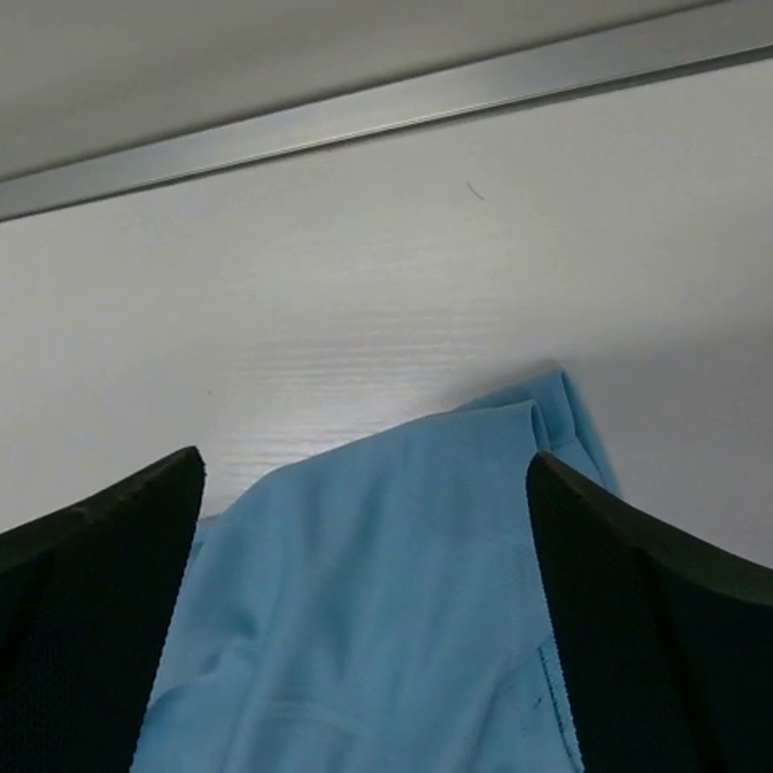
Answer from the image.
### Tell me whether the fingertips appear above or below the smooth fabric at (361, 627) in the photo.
Above

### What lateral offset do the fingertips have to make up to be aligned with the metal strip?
Right by 12.7 cm

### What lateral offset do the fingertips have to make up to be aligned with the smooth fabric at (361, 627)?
Left by 0.6 cm

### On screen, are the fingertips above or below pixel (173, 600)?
Above

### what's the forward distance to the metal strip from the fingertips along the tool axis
Around 16.3 cm

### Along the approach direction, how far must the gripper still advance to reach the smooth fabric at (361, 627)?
Around 1.2 cm

